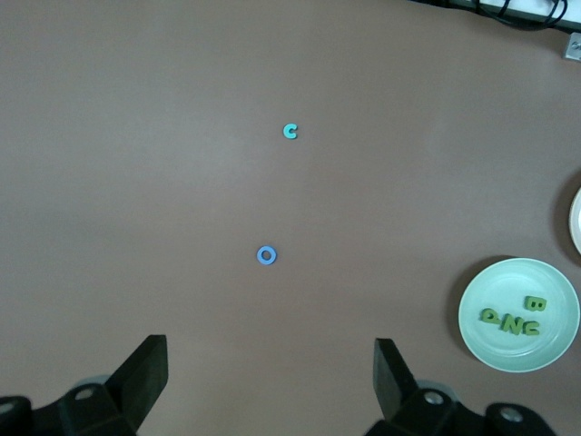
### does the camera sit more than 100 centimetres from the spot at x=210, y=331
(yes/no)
No.

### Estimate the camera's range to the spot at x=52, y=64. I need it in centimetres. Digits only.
62.9

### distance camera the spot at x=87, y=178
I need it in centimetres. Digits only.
63.9

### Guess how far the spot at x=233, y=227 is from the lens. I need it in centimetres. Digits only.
63.0

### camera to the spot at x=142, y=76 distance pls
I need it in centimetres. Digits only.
62.2

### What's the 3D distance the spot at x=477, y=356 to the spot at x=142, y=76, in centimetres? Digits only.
75.9

